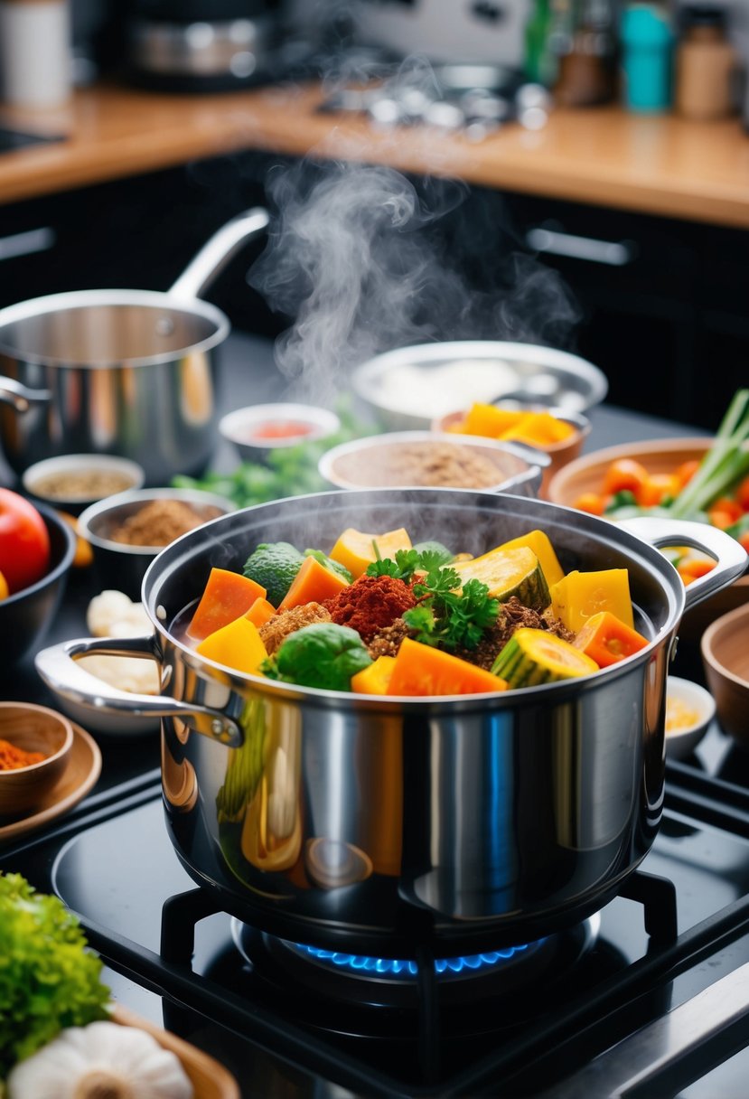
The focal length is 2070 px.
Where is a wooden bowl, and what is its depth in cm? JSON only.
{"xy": [551, 448], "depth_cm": 146.8}
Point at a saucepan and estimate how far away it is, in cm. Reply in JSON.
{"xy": [410, 764], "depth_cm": 92.7}
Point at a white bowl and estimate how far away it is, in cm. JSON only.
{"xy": [75, 472], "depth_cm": 150.3}
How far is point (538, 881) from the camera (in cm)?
95.9
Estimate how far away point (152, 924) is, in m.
1.05
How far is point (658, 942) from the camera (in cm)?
103.2
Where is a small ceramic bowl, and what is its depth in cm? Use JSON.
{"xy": [434, 462], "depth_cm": 135.0}
